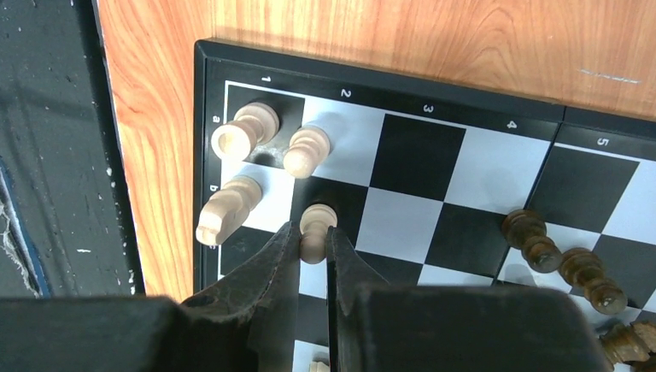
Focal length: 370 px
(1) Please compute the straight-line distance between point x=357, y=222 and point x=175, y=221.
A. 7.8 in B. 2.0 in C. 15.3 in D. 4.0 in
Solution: D
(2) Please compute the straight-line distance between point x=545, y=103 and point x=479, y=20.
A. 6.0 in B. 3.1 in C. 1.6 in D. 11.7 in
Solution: C
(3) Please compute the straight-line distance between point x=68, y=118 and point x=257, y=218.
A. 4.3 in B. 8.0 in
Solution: A
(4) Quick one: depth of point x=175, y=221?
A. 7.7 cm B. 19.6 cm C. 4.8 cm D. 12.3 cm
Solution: B
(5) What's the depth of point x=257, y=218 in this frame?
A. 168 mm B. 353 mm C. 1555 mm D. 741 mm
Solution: A
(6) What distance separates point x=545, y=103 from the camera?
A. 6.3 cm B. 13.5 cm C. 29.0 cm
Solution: B
